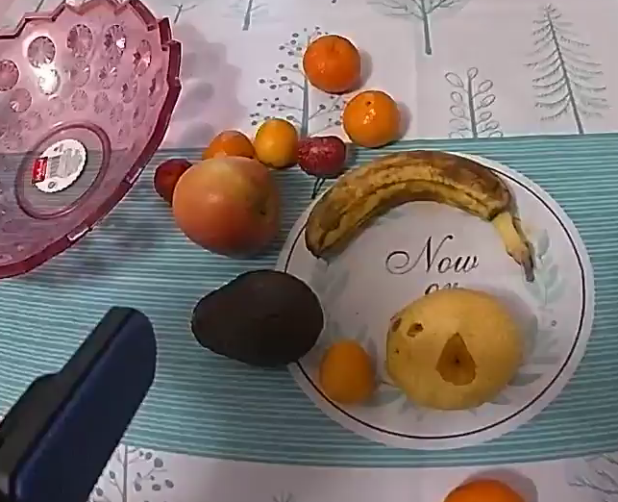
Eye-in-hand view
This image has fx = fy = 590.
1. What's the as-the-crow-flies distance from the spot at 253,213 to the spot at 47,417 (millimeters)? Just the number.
277
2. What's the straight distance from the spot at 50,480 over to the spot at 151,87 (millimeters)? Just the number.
400
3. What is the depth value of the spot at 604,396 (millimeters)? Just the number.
310
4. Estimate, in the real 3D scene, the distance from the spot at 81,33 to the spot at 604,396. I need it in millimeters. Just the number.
500
